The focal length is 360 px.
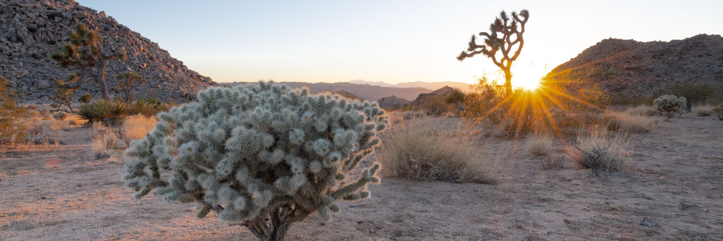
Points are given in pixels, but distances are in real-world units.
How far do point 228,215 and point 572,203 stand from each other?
13.8 feet

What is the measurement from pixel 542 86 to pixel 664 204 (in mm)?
7702

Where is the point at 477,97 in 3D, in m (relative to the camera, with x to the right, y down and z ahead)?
(4.00, -0.79, 12.45)

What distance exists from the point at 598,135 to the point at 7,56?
168 feet

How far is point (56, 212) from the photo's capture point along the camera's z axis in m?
4.30

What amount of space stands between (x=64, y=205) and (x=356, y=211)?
376 centimetres

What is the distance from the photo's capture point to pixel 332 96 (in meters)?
3.19

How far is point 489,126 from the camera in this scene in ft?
39.9

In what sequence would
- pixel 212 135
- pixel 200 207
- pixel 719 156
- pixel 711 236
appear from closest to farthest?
pixel 212 135, pixel 711 236, pixel 200 207, pixel 719 156

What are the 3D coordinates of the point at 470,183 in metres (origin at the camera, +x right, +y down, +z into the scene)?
(1.74, 1.01, 5.78)

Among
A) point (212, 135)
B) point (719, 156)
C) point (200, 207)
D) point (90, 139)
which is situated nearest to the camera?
point (212, 135)

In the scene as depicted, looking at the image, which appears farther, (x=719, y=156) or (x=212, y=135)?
(x=719, y=156)

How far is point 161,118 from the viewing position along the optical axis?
2.97 m

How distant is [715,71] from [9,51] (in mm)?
68623

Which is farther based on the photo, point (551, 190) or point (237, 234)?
point (551, 190)

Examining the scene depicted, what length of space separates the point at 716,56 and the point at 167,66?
60949 millimetres

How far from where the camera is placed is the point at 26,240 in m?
3.40

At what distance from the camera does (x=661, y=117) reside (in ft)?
54.3

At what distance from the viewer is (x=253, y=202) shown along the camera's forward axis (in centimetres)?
254

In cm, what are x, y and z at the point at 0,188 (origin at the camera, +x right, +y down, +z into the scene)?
(-553, 104, 555)

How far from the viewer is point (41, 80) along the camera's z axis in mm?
36031

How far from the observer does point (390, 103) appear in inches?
1917

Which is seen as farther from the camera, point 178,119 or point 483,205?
point 483,205
